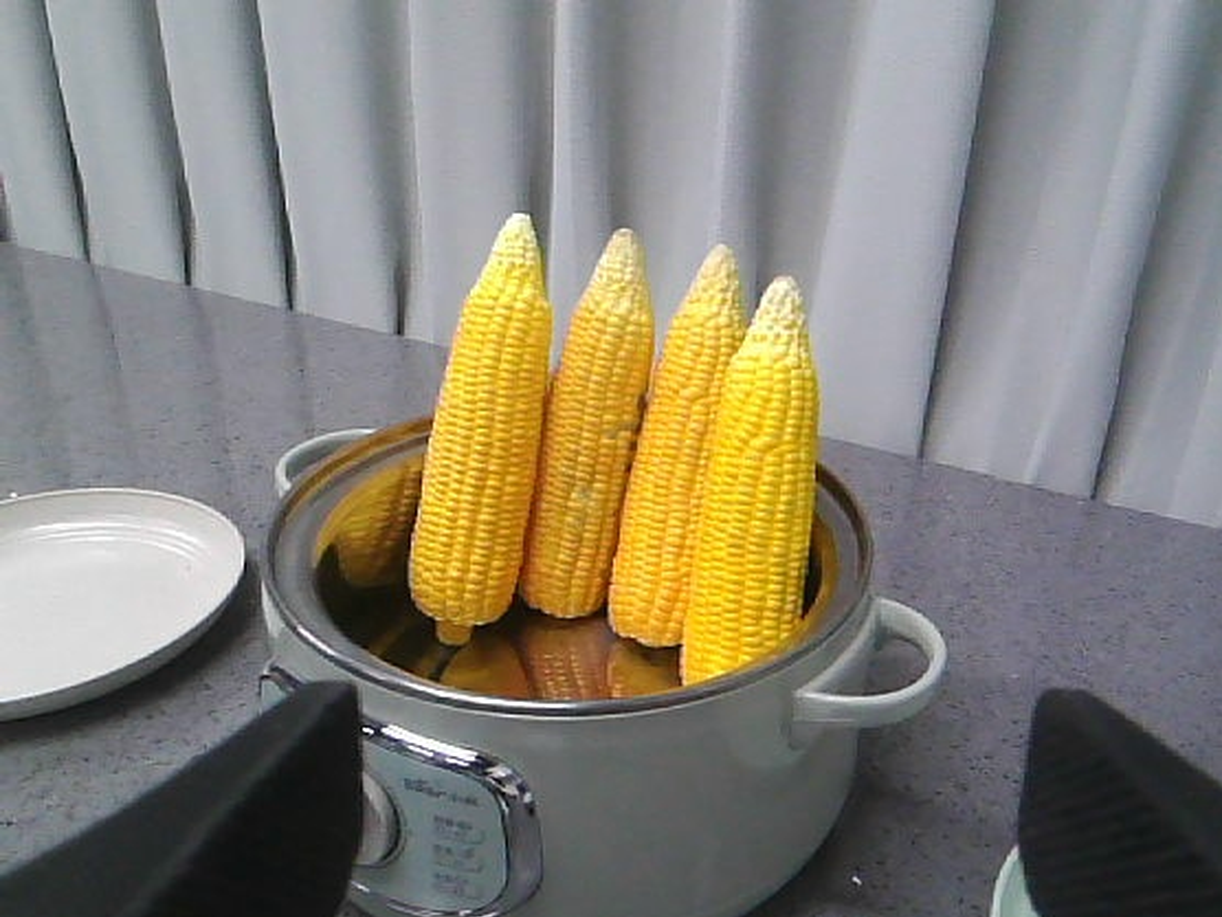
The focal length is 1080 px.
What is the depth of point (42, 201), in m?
1.067
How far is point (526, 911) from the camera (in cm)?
36.6
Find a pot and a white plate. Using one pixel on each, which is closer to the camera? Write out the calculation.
Pot: at (579, 808), depth: about 35.1 cm
White plate: at (115, 572), depth: about 61.6 cm
Depths: 35.1 < 61.6
Closer: pot
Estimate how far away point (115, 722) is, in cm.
51.5
